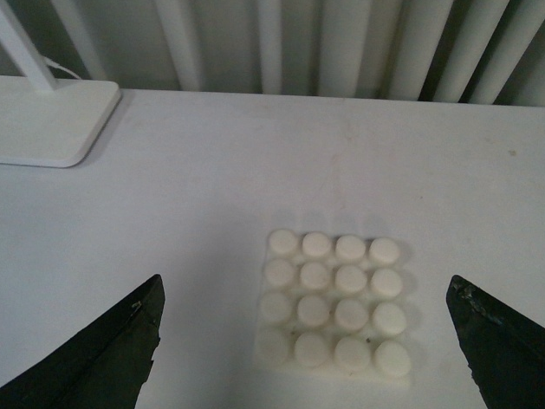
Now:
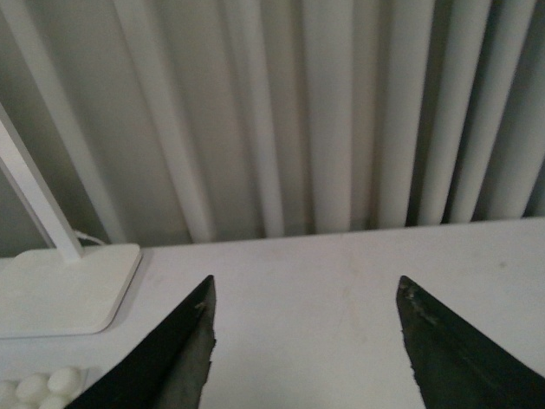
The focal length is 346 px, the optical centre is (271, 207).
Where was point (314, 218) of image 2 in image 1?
[318, 79]
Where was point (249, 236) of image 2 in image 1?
[243, 90]
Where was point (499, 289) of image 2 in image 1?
[500, 177]
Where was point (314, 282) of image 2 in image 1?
[302, 145]
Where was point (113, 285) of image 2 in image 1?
[86, 122]
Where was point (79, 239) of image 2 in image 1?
[50, 69]
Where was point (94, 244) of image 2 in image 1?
[68, 77]
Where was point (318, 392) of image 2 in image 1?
[284, 248]
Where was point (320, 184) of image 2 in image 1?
[328, 32]
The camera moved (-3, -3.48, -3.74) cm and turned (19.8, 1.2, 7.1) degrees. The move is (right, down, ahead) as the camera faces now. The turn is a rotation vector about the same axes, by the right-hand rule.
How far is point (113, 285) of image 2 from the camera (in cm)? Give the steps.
Match in image 1: (86, 122)
Lens distortion: small
Corrected for the turn = (86, 122) rotated by (-19.8, -1.2, -7.1) degrees = (77, 267)
Parallax in x = 77 - 113 = -36 px
Pixels from centre = 77 - 271 = -194 px
Depth = (focal length * move right - pixels from centre * move ahead) / parallax = (346 * (-3) - (-194) * (-3.74)) / (-36) = (-1038 - 725.56) / (-36) = -1763.56 / (-36) = 49.0 cm
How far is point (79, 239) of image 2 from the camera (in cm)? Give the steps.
Match in image 1: (50, 69)
Lens distortion: small
Corrected for the turn = (50, 69) rotated by (-19.8, -1.2, -7.1) degrees = (46, 221)
Parallax in x = 46 - 79 = -33 px
Pixels from centre = 46 - 271 = -225 px
Depth = (focal length * move right - pixels from centre * move ahead) / parallax = (346 * (-3) - (-225) * (-3.74)) / (-33) = (-1038 - 841.5) / (-33) = -1879.5 / (-33) = 57.0 cm
